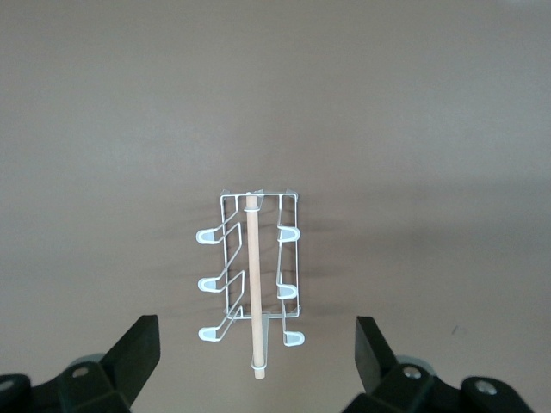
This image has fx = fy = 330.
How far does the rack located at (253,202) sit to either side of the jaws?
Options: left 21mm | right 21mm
left 21mm
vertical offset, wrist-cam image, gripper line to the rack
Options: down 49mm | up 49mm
up 49mm
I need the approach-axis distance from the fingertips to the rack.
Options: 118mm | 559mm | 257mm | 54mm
257mm
